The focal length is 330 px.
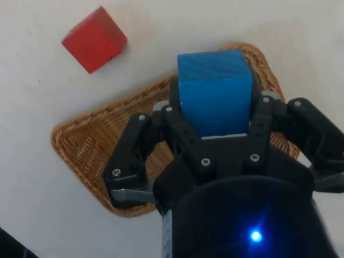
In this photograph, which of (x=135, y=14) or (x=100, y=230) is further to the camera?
(x=100, y=230)

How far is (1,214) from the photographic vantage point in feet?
2.04

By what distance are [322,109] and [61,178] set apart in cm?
42.7

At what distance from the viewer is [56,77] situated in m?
0.45

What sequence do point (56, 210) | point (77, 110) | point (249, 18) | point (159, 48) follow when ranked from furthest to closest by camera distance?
point (56, 210), point (77, 110), point (159, 48), point (249, 18)

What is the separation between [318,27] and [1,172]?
529 millimetres

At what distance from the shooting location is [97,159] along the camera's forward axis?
0.49 metres

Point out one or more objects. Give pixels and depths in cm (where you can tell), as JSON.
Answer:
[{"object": "blue cube", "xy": [215, 92]}, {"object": "basket", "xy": [92, 156], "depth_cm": 48.5}]

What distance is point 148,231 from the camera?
63.6 centimetres

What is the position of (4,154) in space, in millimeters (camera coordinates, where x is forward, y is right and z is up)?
(533, -273, -31)

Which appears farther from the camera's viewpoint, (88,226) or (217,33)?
(88,226)

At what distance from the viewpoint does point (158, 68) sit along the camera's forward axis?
43.7 centimetres

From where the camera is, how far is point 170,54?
0.42 meters

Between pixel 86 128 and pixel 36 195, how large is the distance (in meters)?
0.20

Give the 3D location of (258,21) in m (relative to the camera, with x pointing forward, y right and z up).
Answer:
(0.398, 0.104, 0.137)

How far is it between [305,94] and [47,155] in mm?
403

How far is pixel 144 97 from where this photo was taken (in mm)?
393

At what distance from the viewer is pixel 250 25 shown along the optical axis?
0.40 m
